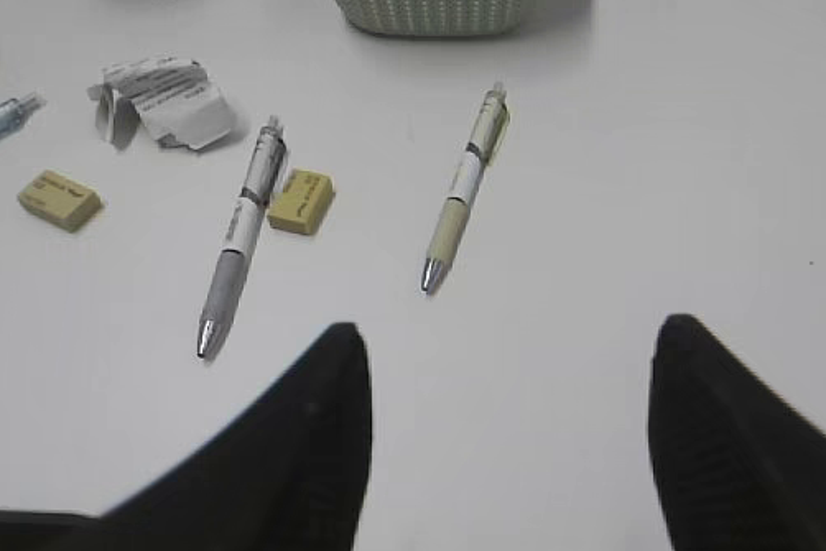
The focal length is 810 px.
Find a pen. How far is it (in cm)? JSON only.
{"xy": [269, 153], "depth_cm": 42.7}
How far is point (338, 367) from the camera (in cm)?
10.2
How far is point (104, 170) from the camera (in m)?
0.427
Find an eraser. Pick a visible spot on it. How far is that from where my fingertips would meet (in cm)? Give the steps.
Where the fingertips would meet: at (515, 384), depth ≈ 12.1 cm
Eraser: at (56, 199), depth ≈ 40.1 cm
Forward = object depth − fingertip depth = 40.1 − 12.1 = 28.0 cm
Right of the fingertips ≈ -22.9 cm
Down from the fingertips ≈ -3.3 cm
Total distance = √(forward² + right² + down²) = √(28.0² + (-22.9)² + (-3.3)²) = 36.3 cm
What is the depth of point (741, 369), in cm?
10.2
